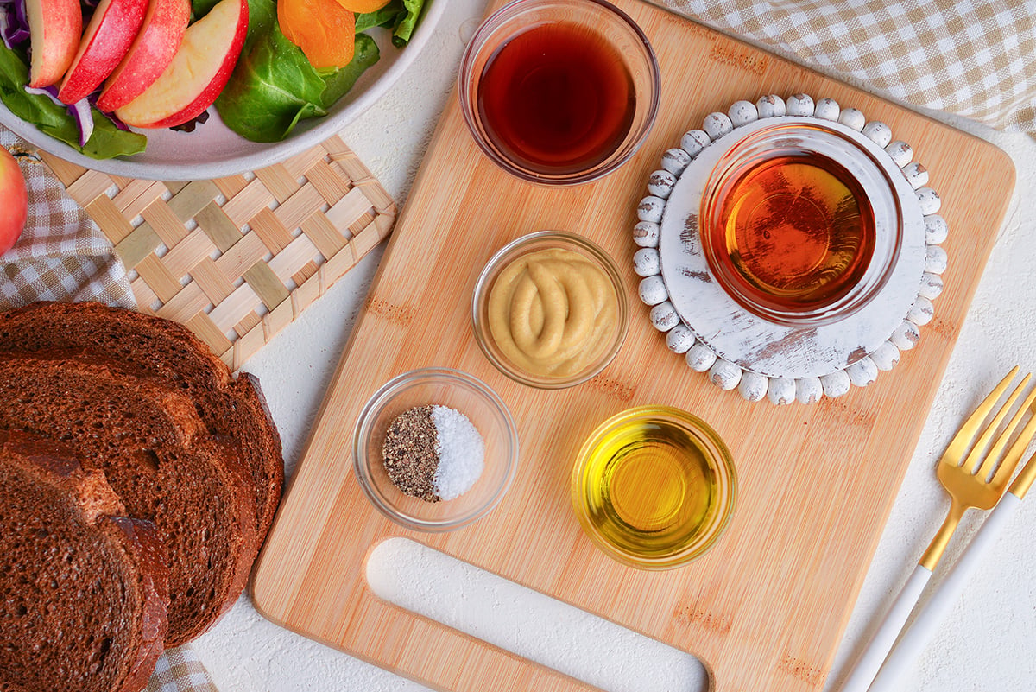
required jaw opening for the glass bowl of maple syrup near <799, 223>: 0.082 m
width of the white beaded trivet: 0.124 m
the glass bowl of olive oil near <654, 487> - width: 0.068 m
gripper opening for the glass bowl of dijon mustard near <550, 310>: 0.063 m
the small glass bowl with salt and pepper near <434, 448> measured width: 0.067 m
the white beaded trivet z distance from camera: 0.472 m
